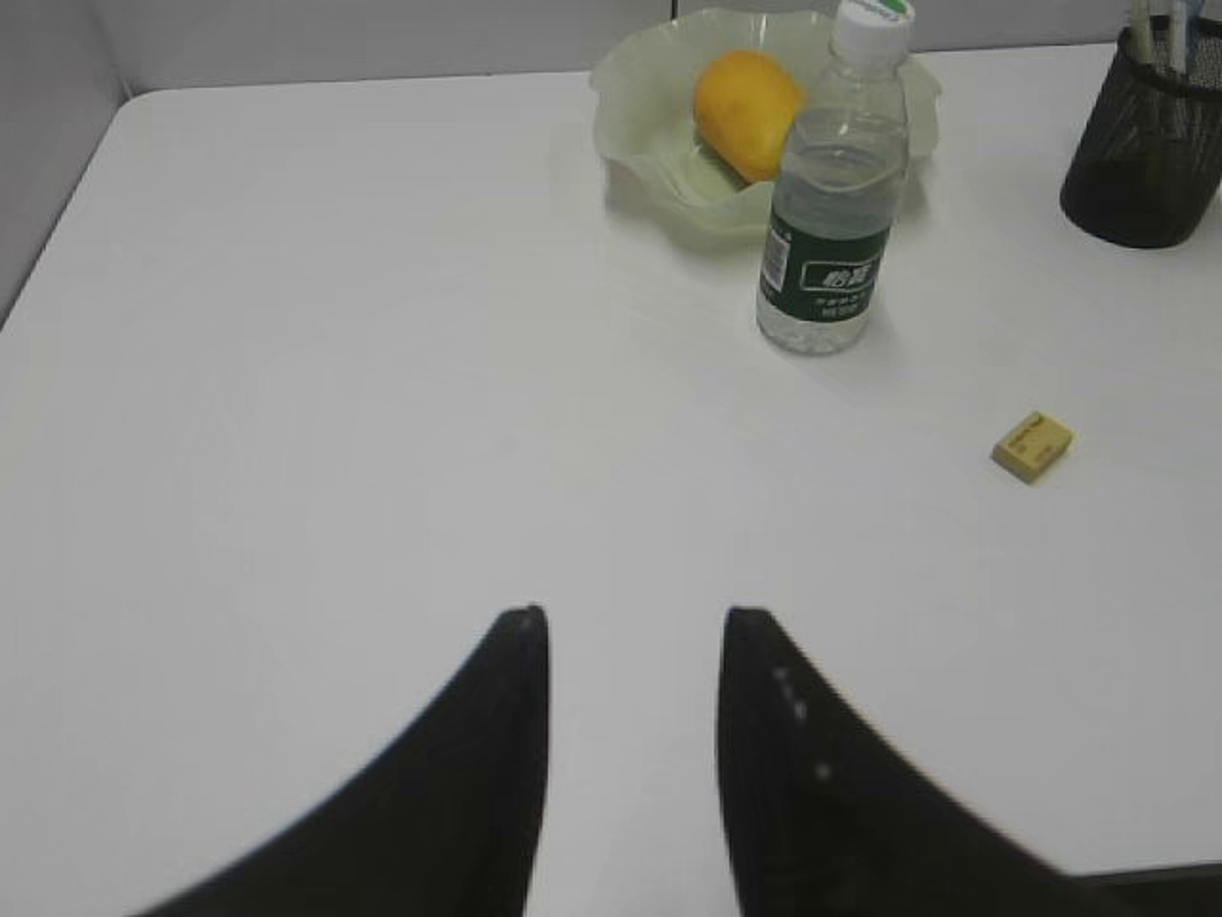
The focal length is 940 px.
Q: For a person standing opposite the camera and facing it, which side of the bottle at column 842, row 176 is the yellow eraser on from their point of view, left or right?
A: left
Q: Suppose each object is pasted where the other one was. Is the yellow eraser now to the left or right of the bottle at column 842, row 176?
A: left
